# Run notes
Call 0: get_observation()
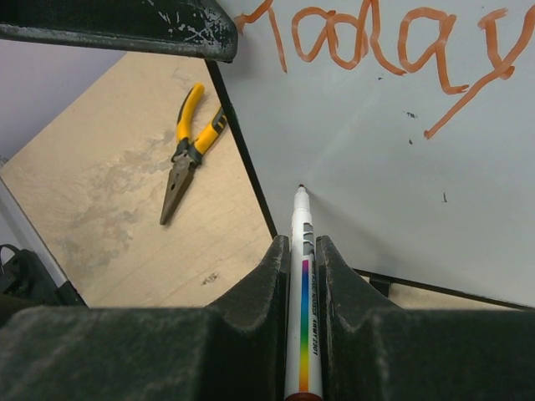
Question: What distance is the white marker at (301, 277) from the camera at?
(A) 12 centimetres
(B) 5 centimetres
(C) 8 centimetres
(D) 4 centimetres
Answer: A

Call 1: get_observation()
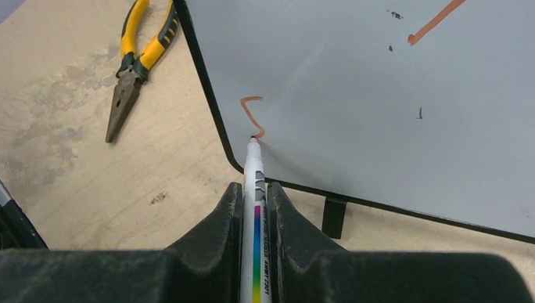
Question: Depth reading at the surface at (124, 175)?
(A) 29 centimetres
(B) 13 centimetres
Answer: A

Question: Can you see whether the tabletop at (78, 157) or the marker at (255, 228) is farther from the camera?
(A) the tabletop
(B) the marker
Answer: A

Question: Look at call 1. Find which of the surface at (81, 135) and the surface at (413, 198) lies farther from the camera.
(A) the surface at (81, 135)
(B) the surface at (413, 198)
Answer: A

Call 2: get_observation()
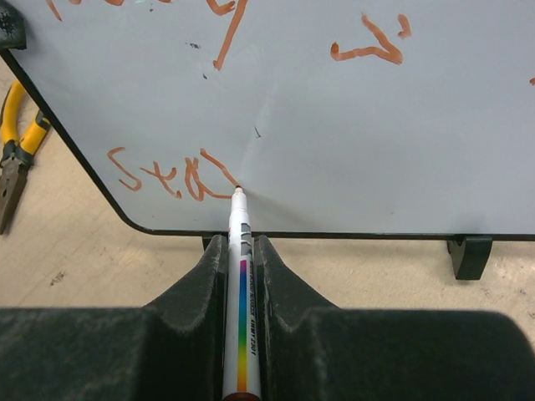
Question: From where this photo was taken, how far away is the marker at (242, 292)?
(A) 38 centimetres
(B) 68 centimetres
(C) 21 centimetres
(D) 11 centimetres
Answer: D

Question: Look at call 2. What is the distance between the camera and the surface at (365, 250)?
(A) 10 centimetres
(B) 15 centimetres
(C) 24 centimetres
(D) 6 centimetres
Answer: C

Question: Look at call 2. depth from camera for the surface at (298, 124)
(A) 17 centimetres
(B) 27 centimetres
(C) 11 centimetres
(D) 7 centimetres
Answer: A

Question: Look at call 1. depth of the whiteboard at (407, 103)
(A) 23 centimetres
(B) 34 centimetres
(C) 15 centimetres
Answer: C

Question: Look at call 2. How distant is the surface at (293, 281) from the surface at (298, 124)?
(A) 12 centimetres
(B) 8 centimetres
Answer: B

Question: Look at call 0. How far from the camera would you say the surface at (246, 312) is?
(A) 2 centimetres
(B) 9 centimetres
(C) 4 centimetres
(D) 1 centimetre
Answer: B

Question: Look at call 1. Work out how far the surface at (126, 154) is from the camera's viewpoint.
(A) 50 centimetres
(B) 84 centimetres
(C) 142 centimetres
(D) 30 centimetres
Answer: D

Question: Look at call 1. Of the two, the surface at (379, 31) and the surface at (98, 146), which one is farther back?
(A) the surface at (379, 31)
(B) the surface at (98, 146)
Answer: B

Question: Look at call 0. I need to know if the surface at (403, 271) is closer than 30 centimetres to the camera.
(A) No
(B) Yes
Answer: B

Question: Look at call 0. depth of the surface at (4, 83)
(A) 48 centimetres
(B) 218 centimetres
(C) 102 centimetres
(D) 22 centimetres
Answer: A

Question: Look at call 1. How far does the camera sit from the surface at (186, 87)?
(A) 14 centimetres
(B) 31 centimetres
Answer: B

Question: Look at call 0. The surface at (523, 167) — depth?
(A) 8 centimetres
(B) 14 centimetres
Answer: B

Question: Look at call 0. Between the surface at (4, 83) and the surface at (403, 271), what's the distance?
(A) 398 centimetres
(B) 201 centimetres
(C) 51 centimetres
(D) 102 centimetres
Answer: C

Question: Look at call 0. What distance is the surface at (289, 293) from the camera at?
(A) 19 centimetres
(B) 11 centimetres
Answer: B

